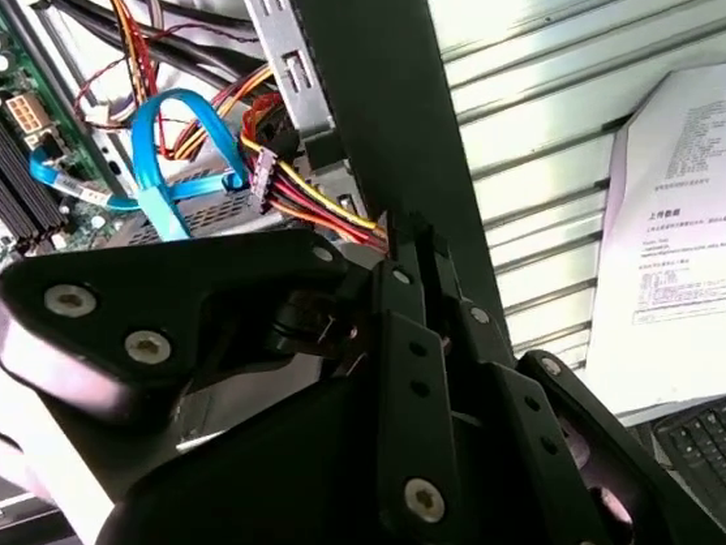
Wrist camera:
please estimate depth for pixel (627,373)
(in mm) Looking through the camera, pixel (627,373) is about 444 millimeters away.
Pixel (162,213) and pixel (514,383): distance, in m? distance from pixel (162,213) to pixel (514,383) is roughly 0.118 meters
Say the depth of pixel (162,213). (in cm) The range from the camera to pixel (162,213) is 16.1 centimeters.
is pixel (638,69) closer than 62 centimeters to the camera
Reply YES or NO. YES
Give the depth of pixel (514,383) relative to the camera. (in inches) The distance from the camera to pixel (514,383) is 3.8 inches.
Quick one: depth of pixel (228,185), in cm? Pixel (228,185) sits 25.3 centimeters from the camera.
